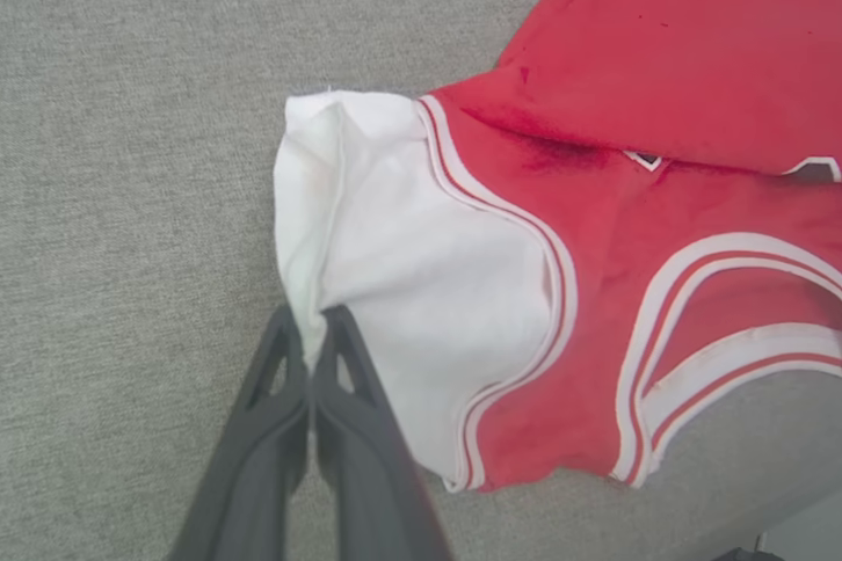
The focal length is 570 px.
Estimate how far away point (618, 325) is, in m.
0.22
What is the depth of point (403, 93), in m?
0.23
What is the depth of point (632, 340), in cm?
22.2
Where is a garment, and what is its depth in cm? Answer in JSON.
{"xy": [611, 231], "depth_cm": 22.8}
